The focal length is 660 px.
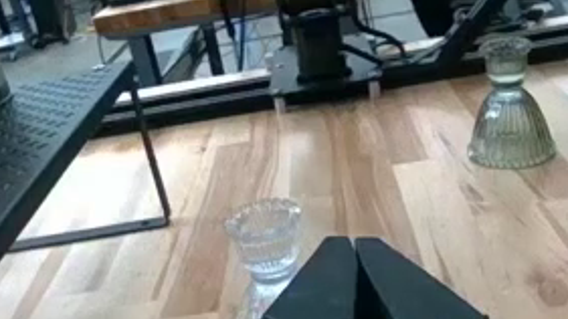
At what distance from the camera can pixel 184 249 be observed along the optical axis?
0.507m

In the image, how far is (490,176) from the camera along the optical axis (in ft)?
1.704

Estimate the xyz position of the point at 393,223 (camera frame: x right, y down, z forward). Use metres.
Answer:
(0.080, 0.047, 0.480)

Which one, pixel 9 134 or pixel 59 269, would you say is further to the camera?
pixel 59 269

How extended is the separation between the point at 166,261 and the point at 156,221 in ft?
0.217

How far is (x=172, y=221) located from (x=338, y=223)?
0.147 metres

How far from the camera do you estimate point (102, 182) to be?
65.5cm

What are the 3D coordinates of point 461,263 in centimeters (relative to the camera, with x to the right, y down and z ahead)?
(11.4, 6.7, 41.5)

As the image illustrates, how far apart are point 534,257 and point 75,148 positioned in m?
0.286

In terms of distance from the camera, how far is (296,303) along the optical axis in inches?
3.11

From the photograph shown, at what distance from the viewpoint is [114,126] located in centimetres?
77.2

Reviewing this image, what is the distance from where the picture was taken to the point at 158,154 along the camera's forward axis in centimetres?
69.9

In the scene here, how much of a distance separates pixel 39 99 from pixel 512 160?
1.181 feet

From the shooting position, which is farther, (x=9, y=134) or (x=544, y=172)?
(x=544, y=172)

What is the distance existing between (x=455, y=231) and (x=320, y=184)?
14.2cm

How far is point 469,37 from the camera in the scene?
0.742m

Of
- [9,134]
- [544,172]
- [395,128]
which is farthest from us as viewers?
[395,128]

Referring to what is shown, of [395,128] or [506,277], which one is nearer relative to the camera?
[506,277]

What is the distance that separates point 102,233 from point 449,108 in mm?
360

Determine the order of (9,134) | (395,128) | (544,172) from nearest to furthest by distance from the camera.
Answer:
1. (9,134)
2. (544,172)
3. (395,128)

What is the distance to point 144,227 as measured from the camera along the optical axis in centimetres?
54.8

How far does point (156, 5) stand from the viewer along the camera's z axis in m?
1.478

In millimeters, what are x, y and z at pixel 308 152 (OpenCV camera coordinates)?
(23, -7, 629)
